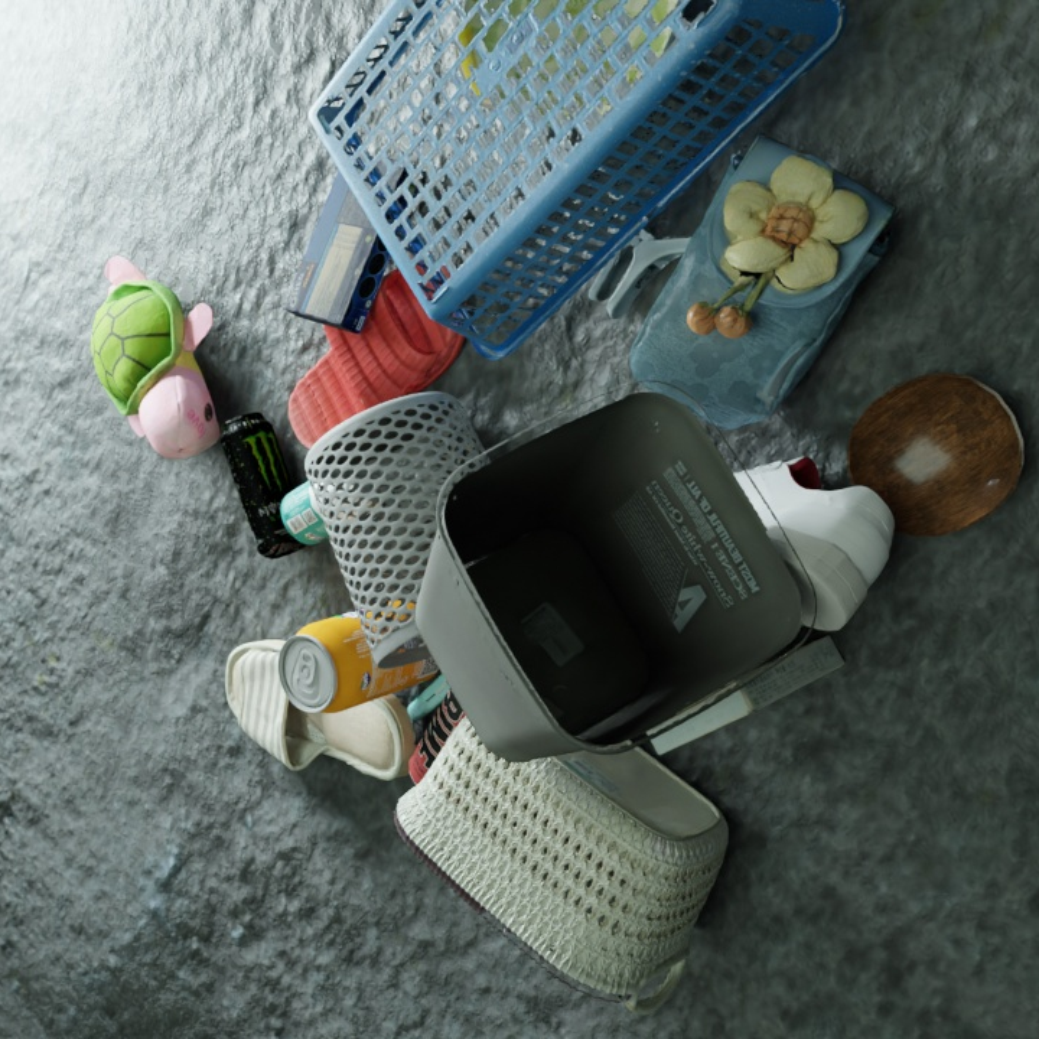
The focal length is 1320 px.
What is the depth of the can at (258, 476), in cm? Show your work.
Edge pixels: (240, 415), (289, 554)
True size ≈ 14.2 cm
Apparent size = √((289 − 240)² + (554 − 415)²) = 147 px
Depth = focal length × true size / apparent size = 1320 × 14.2 / 147 = 127.5 cm
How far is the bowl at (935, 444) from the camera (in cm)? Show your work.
Edge pixels: (847, 454), (1025, 454)
True size ≈ 11.6 cm
Apparent size = 1025 − 847 = 178 px
Depth = focal length × true size / apparent size = 1320 × 11.6 / 178 = 86.0 cm
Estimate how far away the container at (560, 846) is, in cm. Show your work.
Edge pixels: (438, 753), (691, 943)
True size ≈ 24.4 cm
Apparent size = √((691 − 438)² + (943 − 753)²) = 316 px
Depth = focal length × true size / apparent size = 1320 × 24.4 / 316 = 101.9 cm
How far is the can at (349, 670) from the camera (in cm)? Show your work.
Edge pixels: (292, 703), (428, 659)
True size ≈ 12.5 cm
Apparent size = √((428 − 292)² + (703 − 659)²) = 143 px
Depth = focal length × true size / apparent size = 1320 × 12.5 / 143 = 115.4 cm
